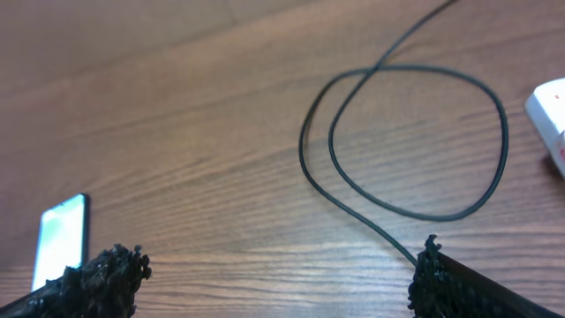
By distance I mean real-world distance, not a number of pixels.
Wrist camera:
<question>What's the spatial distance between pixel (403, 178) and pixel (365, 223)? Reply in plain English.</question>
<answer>The Euclidean distance from pixel (403, 178) to pixel (365, 223) measures 0.070 m.</answer>
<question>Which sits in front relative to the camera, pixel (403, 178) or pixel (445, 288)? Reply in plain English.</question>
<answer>Between pixel (445, 288) and pixel (403, 178), the nearer to the camera turns out to be pixel (445, 288).</answer>
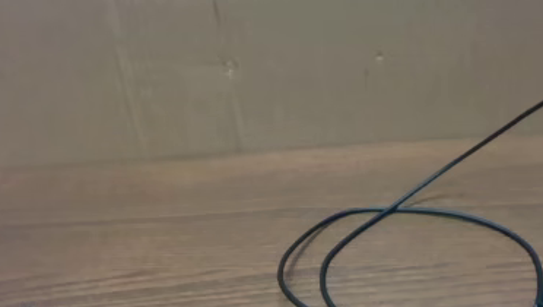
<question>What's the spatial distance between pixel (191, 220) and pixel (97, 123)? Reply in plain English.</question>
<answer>The Euclidean distance from pixel (191, 220) to pixel (97, 123) measures 0.262 m.</answer>
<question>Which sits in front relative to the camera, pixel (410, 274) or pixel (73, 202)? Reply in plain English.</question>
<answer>Between pixel (73, 202) and pixel (410, 274), the nearer to the camera turns out to be pixel (410, 274).</answer>
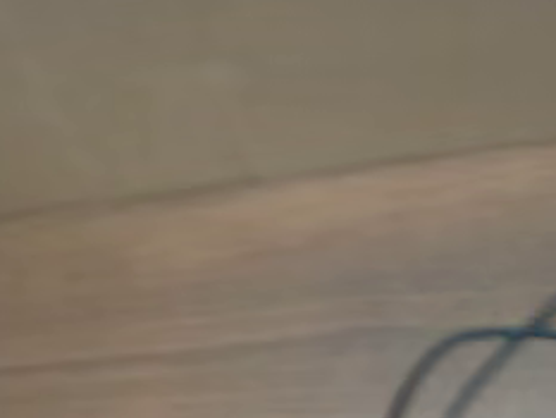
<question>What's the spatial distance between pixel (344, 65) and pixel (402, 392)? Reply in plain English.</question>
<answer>The Euclidean distance from pixel (344, 65) to pixel (402, 392) measures 0.238 m.</answer>
